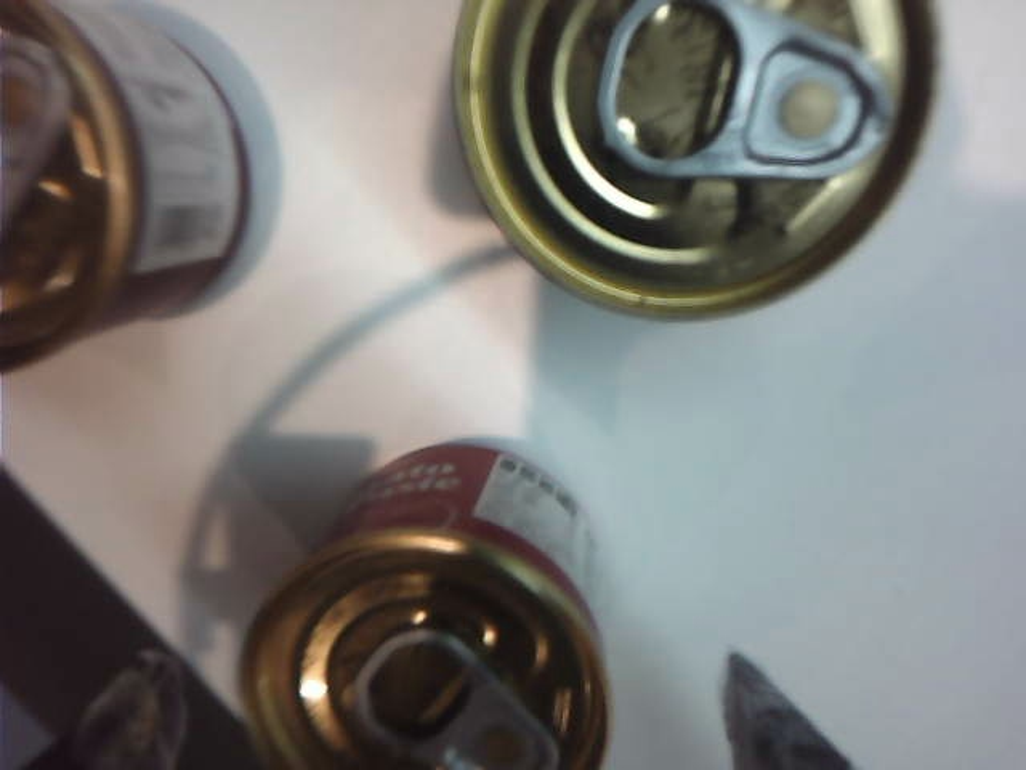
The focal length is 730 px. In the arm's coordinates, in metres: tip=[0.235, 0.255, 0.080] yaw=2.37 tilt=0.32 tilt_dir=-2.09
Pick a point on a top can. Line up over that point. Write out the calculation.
Top can: at (682, 156)
Where the gripper would land: (463, 636)
Gap right in the image: about 0.026 m
Gap up in the image: about 0.065 m
Image right, in the arm's axes = (cos(yaw), sin(yaw)) = (cos(2.37), sin(2.37)) = (-0.717, 0.697)
Image up, in the arm's axes = (-sin(yaw), cos(yaw)) = (-0.697, -0.717)
Move = gap right * image right + gap up * image up = 0.026 * (-0.717, 0.697) + 0.065 * (-0.697, -0.717) = (-0.064, -0.028) m
New position = tip + move = (0.235, 0.255) + (-0.064, -0.028) = (0.171, 0.227) m
Distance to move = sqrt((-0.064)^2 + (-0.028)^2) = 0.070 m
Already lined up (within 0.02 m)? 0.070 >= 0.02, so no
